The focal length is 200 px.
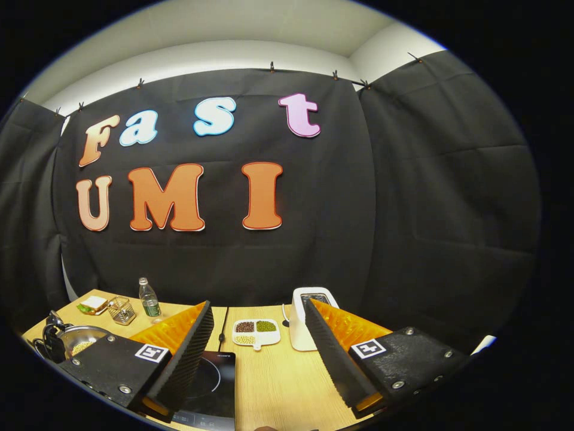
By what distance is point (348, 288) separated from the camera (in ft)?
2.692

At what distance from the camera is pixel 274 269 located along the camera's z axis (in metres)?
0.735

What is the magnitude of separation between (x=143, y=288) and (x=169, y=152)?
1.957ft

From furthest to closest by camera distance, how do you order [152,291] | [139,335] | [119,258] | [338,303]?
[338,303] → [119,258] → [152,291] → [139,335]

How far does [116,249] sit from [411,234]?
4.270 feet

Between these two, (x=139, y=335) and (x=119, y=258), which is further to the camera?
(x=119, y=258)

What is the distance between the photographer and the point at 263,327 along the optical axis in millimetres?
512

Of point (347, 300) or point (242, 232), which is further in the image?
point (347, 300)

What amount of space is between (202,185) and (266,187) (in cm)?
24.7

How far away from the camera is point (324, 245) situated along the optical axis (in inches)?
30.72

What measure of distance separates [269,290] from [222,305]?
0.719 feet

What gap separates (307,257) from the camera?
2.518 ft

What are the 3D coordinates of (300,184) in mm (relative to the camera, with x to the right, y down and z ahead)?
(56, -138, 748)

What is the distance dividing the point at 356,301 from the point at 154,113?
1434 mm

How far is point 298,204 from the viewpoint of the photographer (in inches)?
29.41

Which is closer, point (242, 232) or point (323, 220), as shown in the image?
point (242, 232)

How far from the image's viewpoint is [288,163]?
735 mm

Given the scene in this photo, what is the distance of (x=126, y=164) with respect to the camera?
0.570m

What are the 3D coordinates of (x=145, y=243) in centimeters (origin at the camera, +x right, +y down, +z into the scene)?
(-57.3, 12.9, 61.2)

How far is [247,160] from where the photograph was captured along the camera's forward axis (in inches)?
27.54

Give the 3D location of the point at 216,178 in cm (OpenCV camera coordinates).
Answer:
(-26.5, -16.4, 67.3)

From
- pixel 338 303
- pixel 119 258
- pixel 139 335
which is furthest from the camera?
pixel 338 303

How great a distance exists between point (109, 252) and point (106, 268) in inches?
4.18
